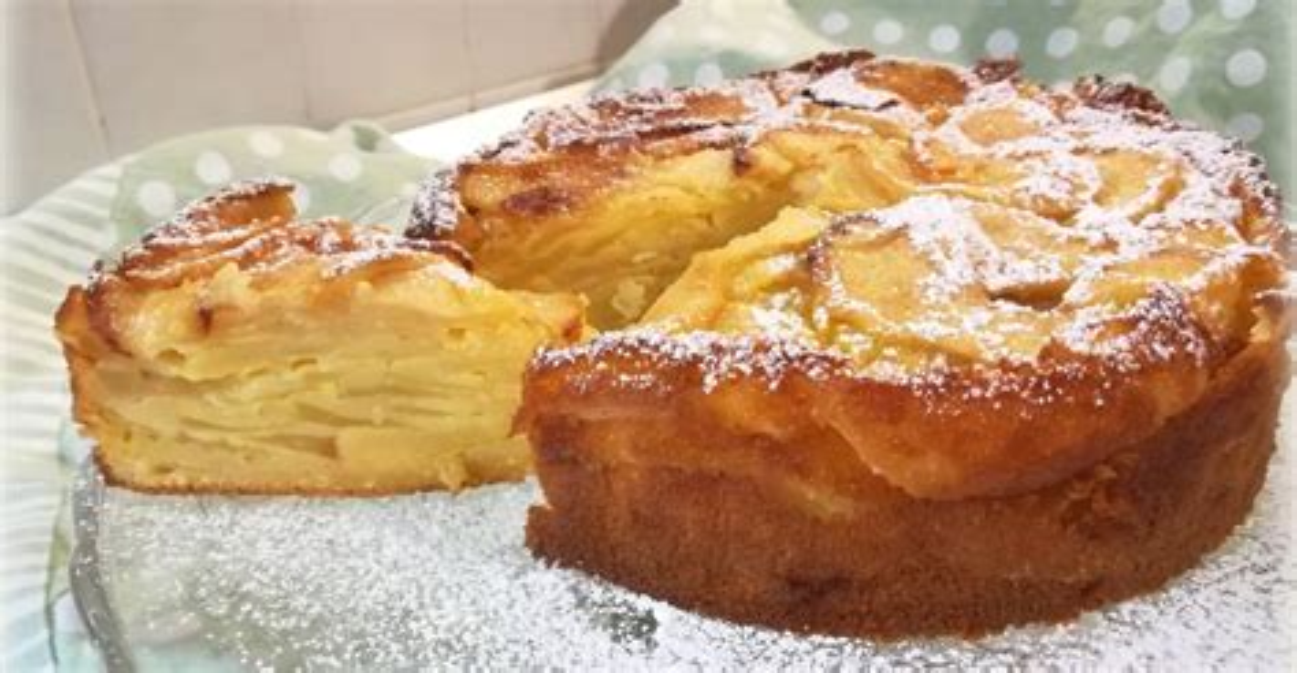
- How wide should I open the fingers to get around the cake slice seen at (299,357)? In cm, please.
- approximately 6.7 centimetres
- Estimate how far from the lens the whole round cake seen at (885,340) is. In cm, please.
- approximately 48.5 centimetres
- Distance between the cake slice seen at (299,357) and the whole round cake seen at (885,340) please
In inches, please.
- approximately 5.4 inches
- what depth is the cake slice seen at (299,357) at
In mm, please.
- approximately 547 millimetres
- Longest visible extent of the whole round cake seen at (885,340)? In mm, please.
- approximately 179 millimetres
